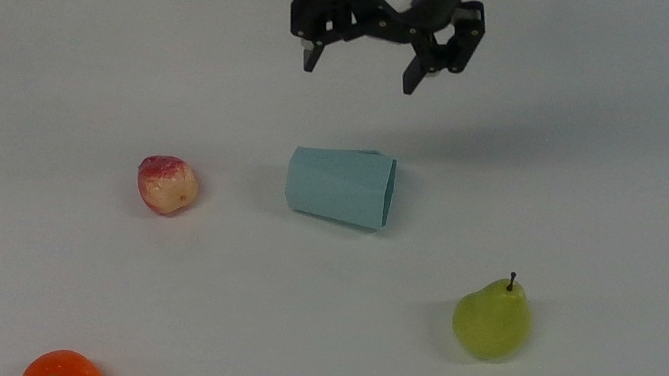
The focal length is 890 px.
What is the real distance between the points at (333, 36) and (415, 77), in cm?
8.9
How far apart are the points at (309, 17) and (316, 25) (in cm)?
2.3
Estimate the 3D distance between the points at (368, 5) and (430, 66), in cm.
9.2
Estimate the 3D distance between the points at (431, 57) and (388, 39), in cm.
4.3
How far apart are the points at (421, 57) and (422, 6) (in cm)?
8.8
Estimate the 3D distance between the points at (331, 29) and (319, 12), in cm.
2.4
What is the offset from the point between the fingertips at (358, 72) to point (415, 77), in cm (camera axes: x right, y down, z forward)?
4.9, 0.8, -1.3
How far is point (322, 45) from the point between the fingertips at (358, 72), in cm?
5.8
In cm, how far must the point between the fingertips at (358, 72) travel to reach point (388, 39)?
6.5
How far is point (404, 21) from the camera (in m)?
0.664
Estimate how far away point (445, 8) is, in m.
0.654
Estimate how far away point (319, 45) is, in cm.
73.4
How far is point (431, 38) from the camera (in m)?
0.737
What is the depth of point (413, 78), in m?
0.777
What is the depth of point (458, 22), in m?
0.711
